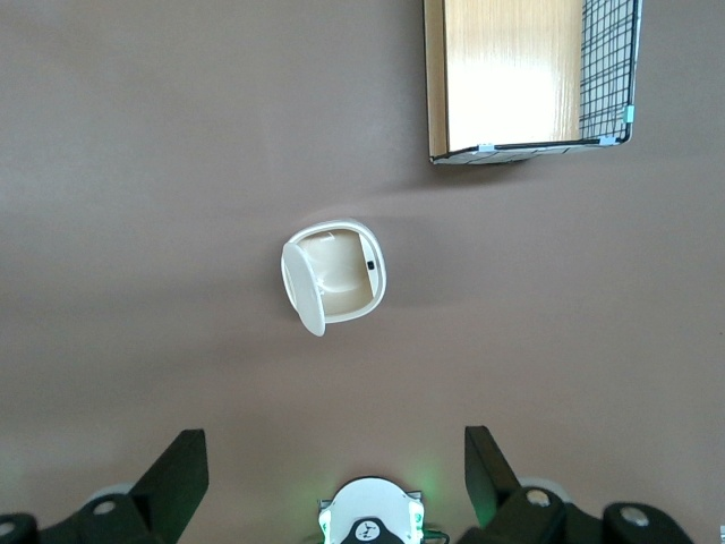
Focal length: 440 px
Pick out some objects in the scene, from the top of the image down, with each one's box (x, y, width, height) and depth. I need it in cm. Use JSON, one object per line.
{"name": "wooden wire mesh box", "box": [424, 0, 217, 164], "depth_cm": 53.0}
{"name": "white plastic trash bin", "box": [281, 219, 105, 118], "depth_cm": 57.1}

